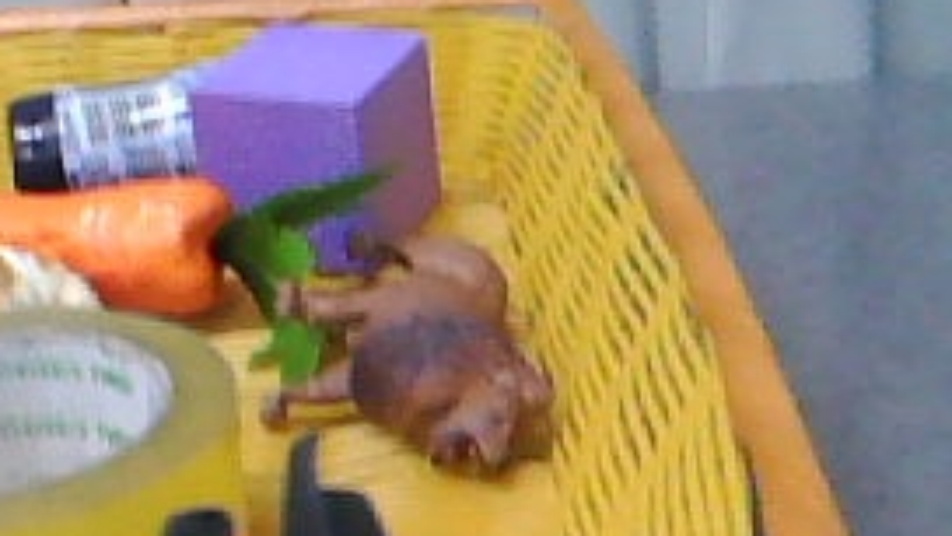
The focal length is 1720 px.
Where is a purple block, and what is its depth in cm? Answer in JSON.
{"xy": [302, 106], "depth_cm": 54.0}
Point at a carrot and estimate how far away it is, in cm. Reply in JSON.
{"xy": [138, 236], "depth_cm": 52.4}
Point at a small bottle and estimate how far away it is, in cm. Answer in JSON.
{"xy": [78, 134], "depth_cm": 59.6}
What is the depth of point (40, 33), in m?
0.644
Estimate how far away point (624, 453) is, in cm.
38.5
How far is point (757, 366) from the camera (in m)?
0.343
